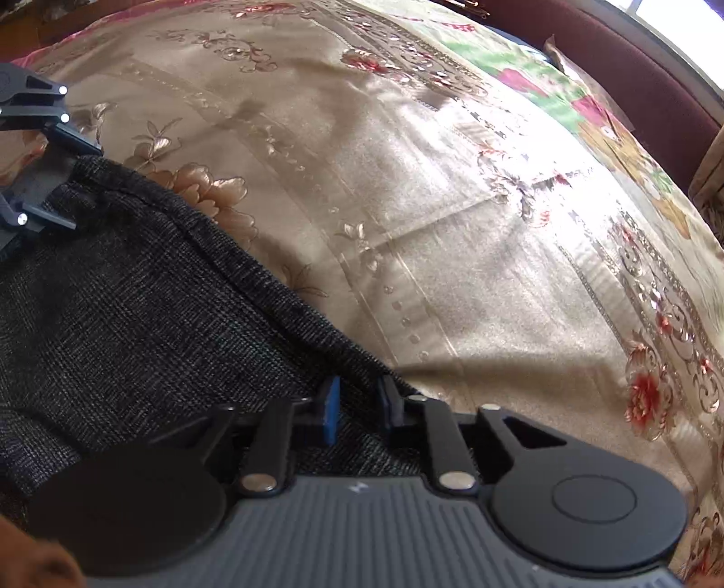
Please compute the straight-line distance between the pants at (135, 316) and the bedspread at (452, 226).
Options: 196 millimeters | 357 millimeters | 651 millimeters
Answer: 196 millimeters
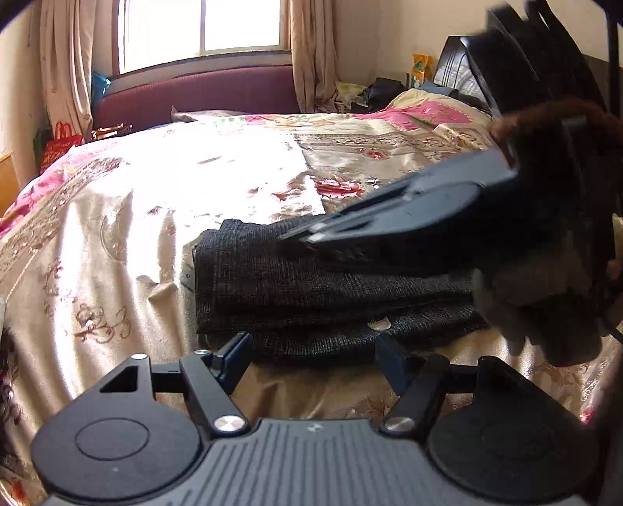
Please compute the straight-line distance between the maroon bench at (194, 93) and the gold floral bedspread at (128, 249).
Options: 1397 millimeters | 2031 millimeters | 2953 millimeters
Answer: 2031 millimeters
